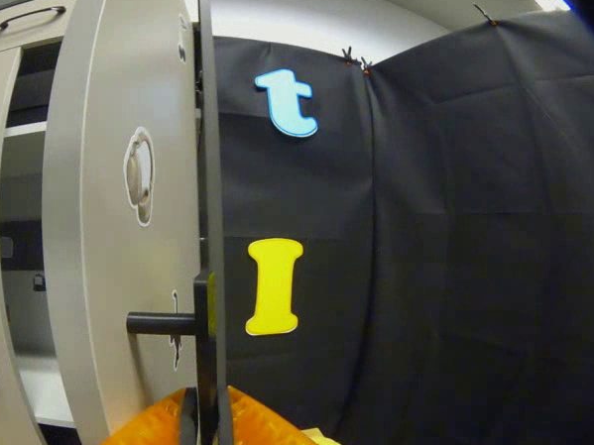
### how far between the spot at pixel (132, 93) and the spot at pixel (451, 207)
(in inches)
33.8 in.

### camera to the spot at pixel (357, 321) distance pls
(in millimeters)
954 mm.

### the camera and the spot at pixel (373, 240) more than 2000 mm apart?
No.

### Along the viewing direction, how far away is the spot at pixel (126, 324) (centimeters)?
11.5 cm.

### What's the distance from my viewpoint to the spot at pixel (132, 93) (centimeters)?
13.2 cm.

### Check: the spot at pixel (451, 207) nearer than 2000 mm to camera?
Yes.

